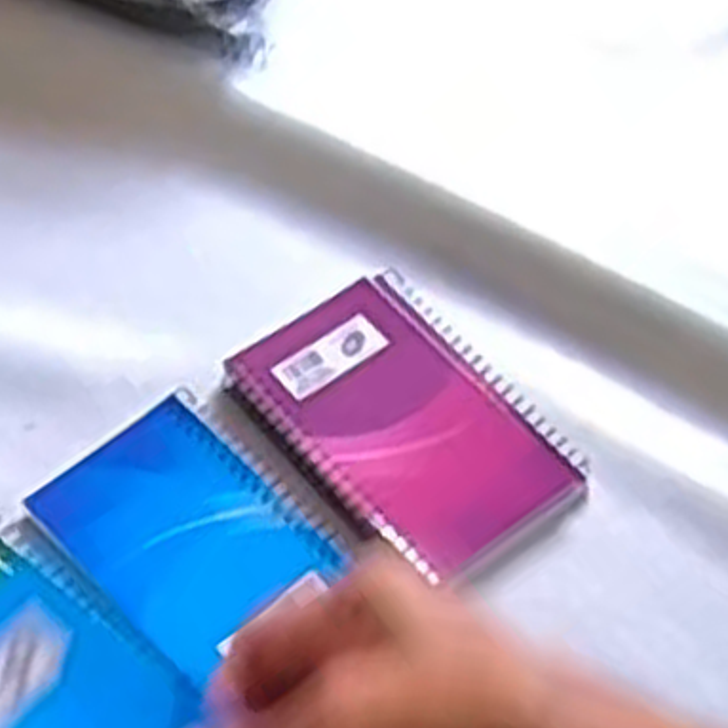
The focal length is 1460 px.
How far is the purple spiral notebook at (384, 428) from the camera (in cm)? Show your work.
Endpoints: (296, 317), (522, 547)
True size ≈ 13.3 cm
Size in pixels = √((522 − 296)² + (547 − 317)²) = 322 px
Distance from the camera = focal length × true size / size in pixels = 1460 × 13.3 / 322 = 60.3 cm
